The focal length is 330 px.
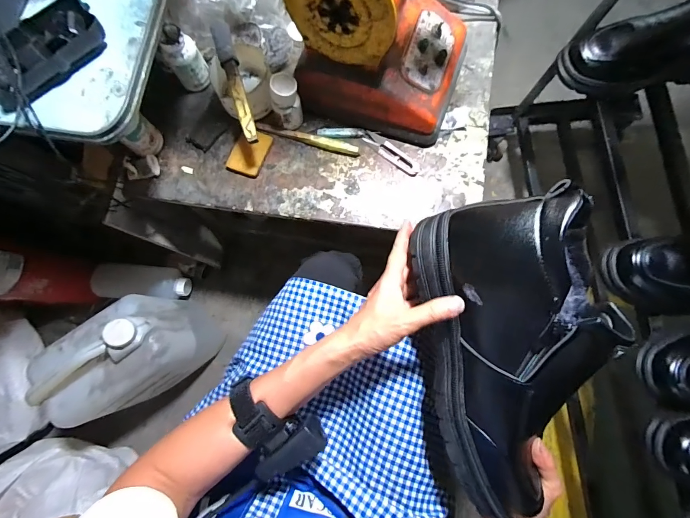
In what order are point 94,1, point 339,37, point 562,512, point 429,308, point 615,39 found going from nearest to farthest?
point 429,308, point 94,1, point 339,37, point 615,39, point 562,512

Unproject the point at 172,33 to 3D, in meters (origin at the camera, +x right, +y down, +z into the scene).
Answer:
(-0.245, -0.321, 0.467)

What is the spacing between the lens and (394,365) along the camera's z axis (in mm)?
380

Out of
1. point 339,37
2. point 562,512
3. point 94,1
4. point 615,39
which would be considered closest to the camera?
point 94,1

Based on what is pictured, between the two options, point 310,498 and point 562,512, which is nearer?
point 310,498

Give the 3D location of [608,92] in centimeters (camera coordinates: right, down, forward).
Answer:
(44.0, -27.8, 54.7)

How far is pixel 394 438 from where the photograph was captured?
1.203 ft

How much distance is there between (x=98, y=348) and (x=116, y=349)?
0.025 m

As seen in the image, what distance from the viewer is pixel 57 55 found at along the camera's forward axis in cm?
30.9

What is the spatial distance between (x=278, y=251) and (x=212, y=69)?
449 millimetres

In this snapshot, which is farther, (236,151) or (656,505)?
(656,505)

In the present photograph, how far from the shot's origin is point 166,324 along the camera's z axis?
60.0 cm

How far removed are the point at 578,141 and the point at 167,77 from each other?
33.31 inches

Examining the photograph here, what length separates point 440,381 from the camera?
1.052 ft

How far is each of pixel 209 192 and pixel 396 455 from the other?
0.437 m

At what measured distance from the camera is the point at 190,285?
83.3 centimetres

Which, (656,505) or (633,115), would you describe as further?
(633,115)

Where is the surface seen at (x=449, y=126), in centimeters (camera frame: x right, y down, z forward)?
(16.3, -20.6, 51.0)

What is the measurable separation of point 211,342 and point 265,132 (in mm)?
582

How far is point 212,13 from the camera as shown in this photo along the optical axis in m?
0.484

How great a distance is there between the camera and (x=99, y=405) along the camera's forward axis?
0.560 meters

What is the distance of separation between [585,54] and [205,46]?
607mm

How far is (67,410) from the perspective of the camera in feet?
1.867
